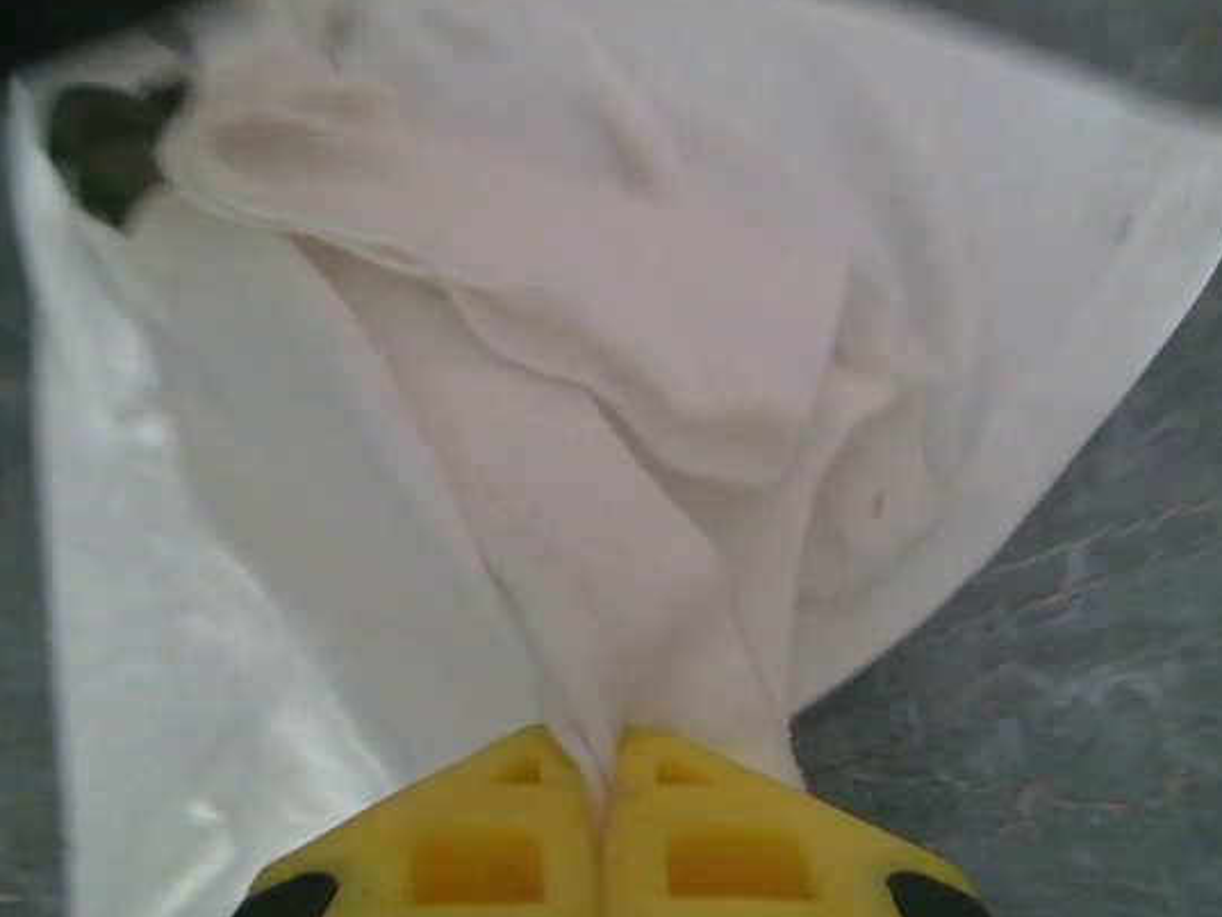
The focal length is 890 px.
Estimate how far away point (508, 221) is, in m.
0.234
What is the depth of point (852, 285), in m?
0.226
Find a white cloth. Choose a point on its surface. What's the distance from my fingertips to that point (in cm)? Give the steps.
Where the fingertips would meet: pixel (611, 773), depth: about 9.3 cm
White cloth: pixel (595, 326), depth: about 21.5 cm
Forward = object depth - fingertip depth = 21.5 - 9.3 = 12.2 cm
Right of the fingertips: about -0.3 cm
Down from the fingertips: about -6.2 cm
Distance = sqrt(forward^2 + right^2 + down^2) = sqrt(12.2^2 + (-0.3)^2 + (-6.2)^2) = 13.7 cm
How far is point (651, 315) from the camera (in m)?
0.215
